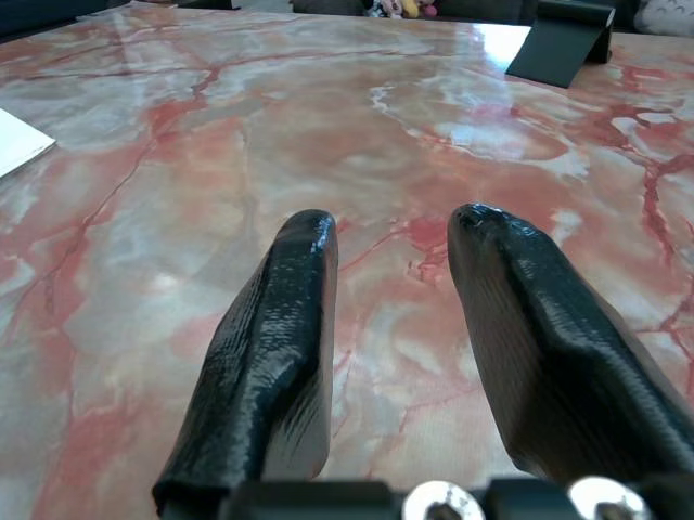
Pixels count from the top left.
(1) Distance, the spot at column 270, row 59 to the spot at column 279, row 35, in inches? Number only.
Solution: 4.3
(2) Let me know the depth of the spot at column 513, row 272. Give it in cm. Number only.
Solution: 6.8
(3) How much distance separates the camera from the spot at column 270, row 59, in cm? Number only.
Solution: 49.3
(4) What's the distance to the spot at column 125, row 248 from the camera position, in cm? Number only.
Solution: 23.0
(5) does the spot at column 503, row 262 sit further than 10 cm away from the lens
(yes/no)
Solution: No
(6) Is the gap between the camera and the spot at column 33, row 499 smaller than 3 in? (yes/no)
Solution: No
